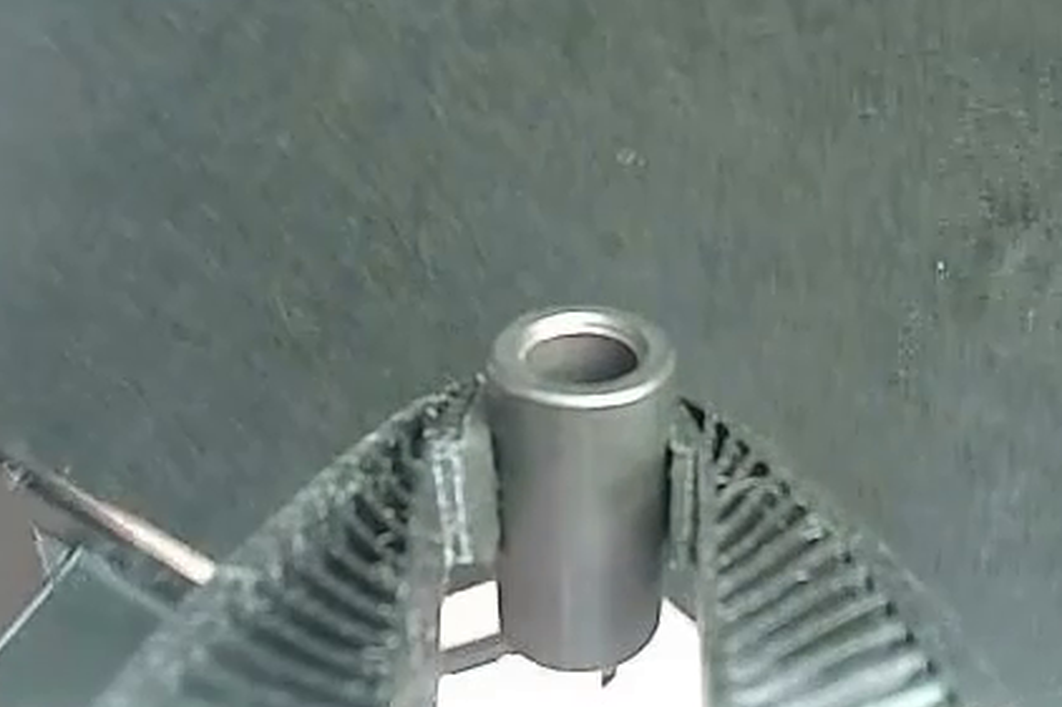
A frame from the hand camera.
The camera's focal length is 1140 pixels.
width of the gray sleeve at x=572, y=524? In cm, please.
1.8 centimeters
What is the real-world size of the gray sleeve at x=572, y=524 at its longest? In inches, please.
1.6 inches
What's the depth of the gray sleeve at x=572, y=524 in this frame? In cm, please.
12.3 centimeters
